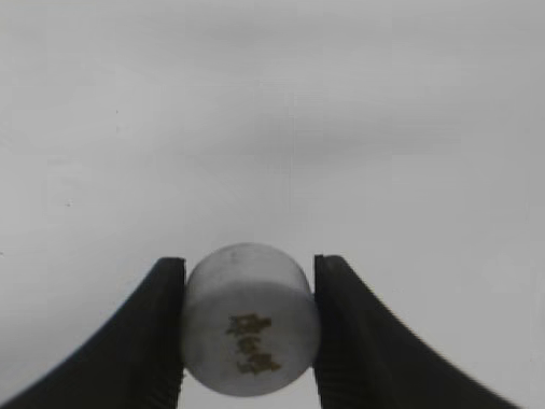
1. Quick one: depth of the plain white desk @ (x=234, y=110)?
0.331 m.
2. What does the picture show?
A gripper's two dark fingers are on either side of a round, pale object with brownish markings, above a plain surface.
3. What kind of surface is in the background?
A plain, smooth, light grey or white surface
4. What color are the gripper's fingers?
Black
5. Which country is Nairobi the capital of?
Kenya
6. how far between the surface at (x=493, y=73) and the plain white desk @ (x=234, y=110)
0.188 m.
